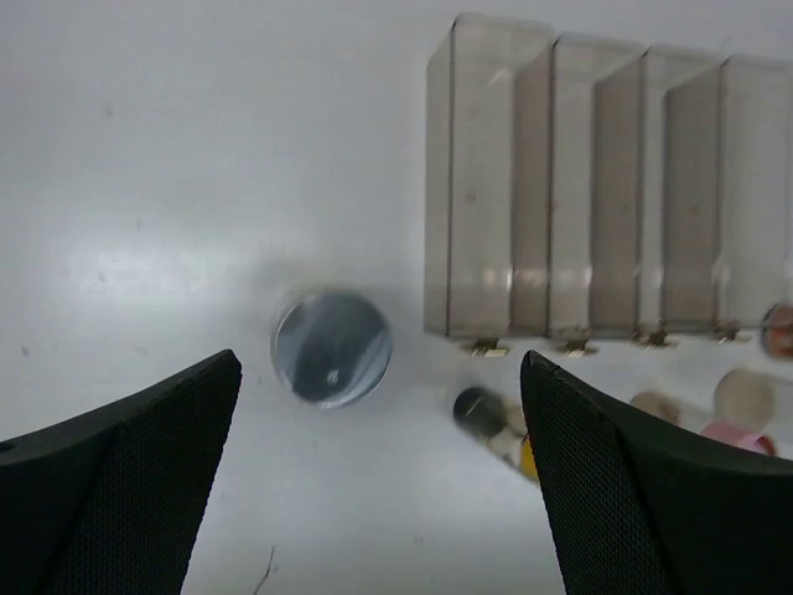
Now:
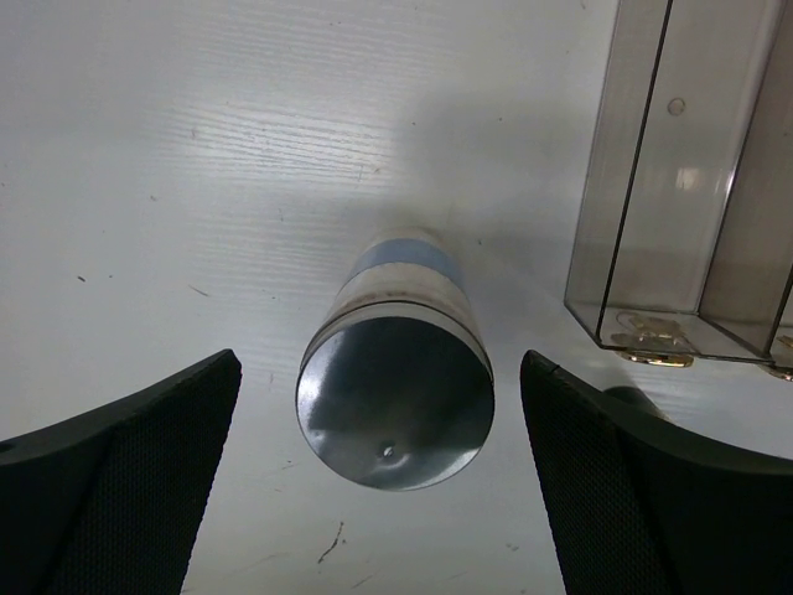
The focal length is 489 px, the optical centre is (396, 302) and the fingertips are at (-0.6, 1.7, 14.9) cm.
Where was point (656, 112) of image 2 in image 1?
[459, 201]
